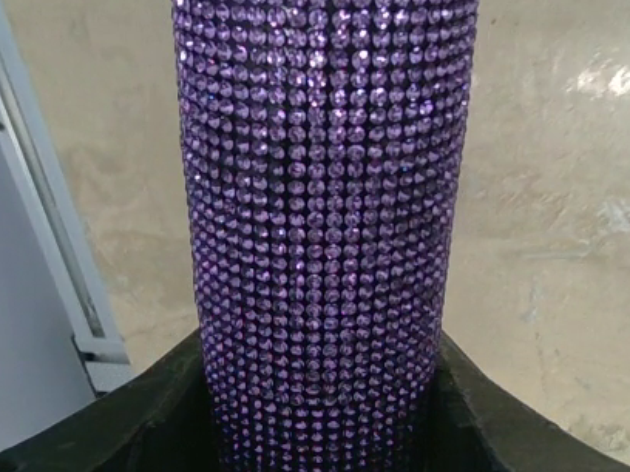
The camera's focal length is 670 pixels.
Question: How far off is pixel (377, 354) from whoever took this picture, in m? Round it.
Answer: About 0.09 metres.

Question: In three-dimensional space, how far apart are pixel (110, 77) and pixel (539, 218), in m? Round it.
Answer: About 0.18 metres.

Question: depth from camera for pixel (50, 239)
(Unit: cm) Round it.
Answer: About 34 centimetres.

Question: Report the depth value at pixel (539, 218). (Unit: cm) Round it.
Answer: About 25 centimetres.

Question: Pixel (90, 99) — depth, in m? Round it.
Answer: About 0.27 metres.

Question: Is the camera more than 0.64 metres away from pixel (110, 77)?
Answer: No.

